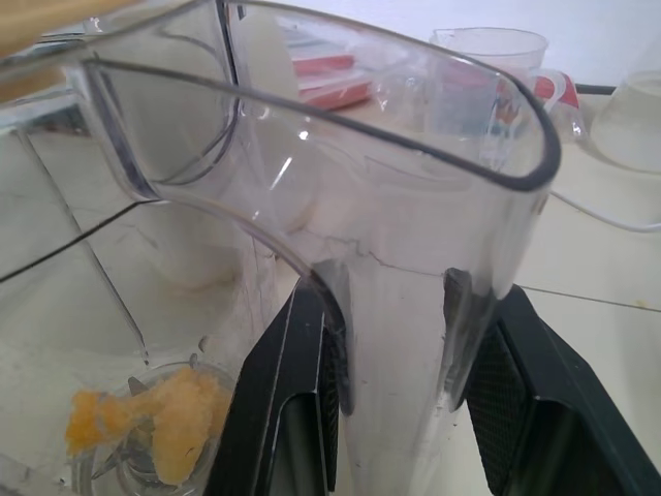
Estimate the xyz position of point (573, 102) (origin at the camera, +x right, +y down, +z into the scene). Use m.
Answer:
(0.229, -0.132, 0.369)

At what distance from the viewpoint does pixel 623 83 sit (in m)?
0.340

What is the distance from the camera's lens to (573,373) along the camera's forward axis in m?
0.061

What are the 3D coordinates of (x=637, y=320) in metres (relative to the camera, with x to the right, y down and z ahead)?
(0.177, 0.042, 0.227)

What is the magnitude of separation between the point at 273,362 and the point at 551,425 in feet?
0.136

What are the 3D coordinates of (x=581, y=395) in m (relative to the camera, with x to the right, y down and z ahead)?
(0.037, 0.021, 0.058)

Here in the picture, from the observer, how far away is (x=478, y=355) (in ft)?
0.241

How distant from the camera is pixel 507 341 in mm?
65

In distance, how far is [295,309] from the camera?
70 mm

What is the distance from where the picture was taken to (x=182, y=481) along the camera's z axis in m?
0.122

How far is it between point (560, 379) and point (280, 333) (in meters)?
0.043

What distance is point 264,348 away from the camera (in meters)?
0.065

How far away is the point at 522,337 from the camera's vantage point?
0.215 feet

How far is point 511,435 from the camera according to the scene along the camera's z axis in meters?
0.062
